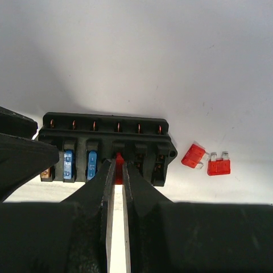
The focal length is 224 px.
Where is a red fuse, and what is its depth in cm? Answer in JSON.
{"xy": [119, 159], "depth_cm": 14.5}
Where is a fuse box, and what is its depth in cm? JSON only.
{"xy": [107, 136], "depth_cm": 15.4}
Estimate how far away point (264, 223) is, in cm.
3.2
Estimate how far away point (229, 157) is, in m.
0.19
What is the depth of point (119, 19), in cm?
15.0
